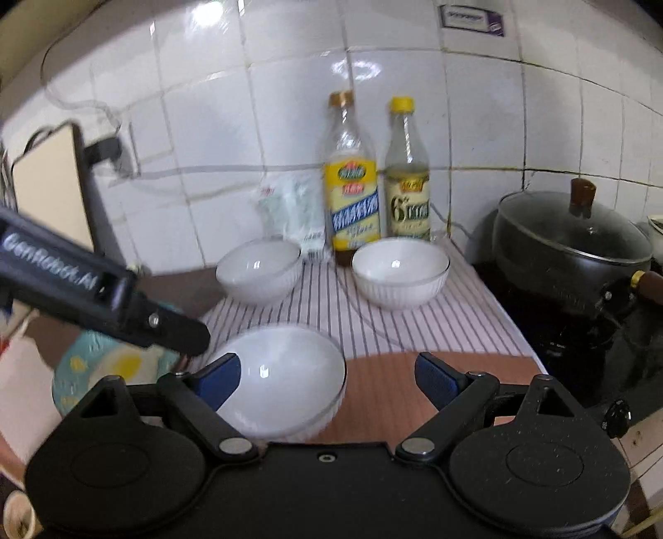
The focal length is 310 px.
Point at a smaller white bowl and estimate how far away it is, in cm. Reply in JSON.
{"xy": [399, 274], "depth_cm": 40.2}
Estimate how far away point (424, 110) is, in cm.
41.2
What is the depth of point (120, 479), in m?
0.04
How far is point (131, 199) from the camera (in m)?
0.48
